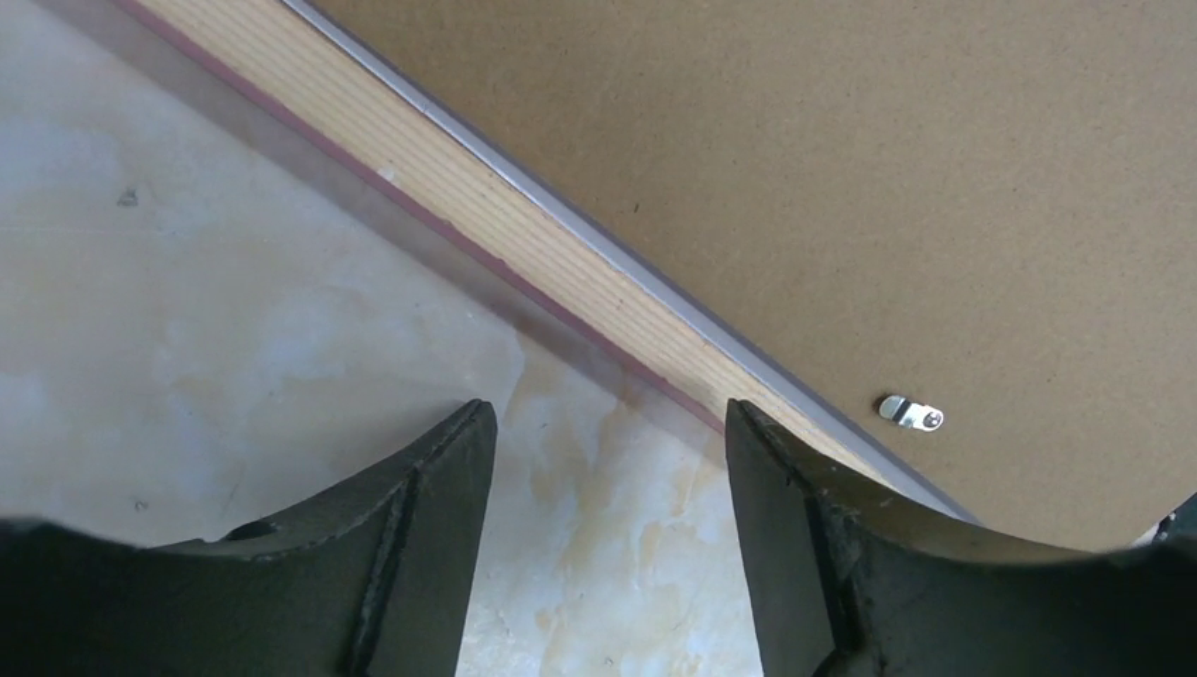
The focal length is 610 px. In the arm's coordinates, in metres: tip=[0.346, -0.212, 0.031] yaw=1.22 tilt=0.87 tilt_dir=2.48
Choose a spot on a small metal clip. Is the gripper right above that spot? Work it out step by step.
Small metal clip: at (912, 415)
Going straight down, the gripper lands at: (589, 407)
Error right in the picture ~ 0.106 m
Error up in the picture ~ -0.007 m
Picture right, in the arm's axes = (cos(yaw), sin(yaw)) = (cos(1.22), sin(1.22)) = (0.344, 0.939)
Picture up, in the arm's axes = (-sin(yaw), cos(yaw)) = (-0.939, 0.344)
Move = error right * picture right + error up * picture up = 0.106 * (0.344, 0.939) + (-0.007) * (-0.939, 0.344) = (0.043, 0.097) m
Goal = tip + move = (0.346, -0.212) + (0.043, 0.097) = (0.389, -0.115) m
Distance to move = sqrt(0.043**2 + 0.097**2) = 0.106 m
Lined up (within 0.02 m)? 0.106 >= 0.02, so no
